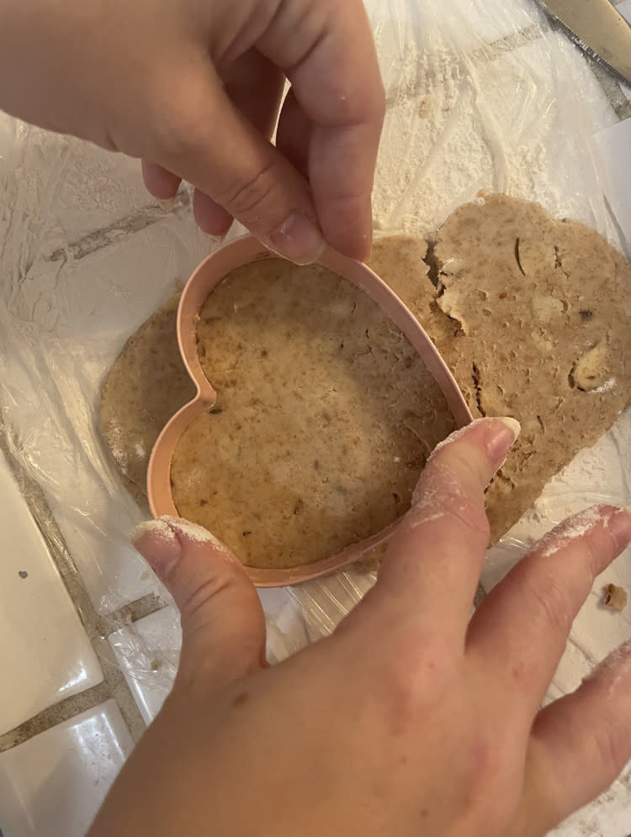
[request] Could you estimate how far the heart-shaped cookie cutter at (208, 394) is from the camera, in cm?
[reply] 19.9
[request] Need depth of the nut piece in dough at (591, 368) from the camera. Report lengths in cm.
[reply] 20.4
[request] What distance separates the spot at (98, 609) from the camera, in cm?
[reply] 21.5
